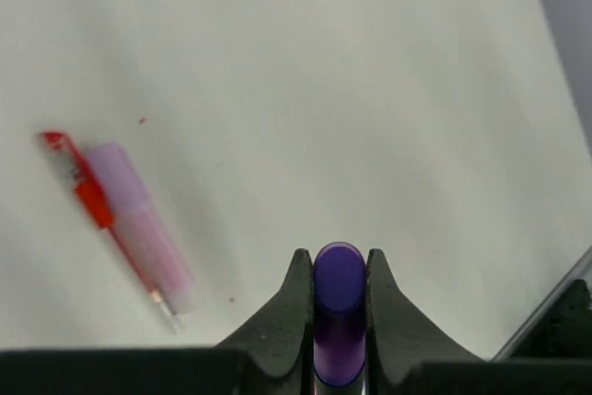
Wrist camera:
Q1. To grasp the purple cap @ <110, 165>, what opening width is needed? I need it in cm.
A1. approximately 2.1 cm

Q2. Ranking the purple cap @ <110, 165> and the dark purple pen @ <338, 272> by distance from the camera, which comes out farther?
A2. the purple cap

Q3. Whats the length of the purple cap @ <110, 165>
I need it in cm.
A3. approximately 4.2 cm

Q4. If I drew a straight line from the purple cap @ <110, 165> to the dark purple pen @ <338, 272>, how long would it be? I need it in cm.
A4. approximately 22.3 cm

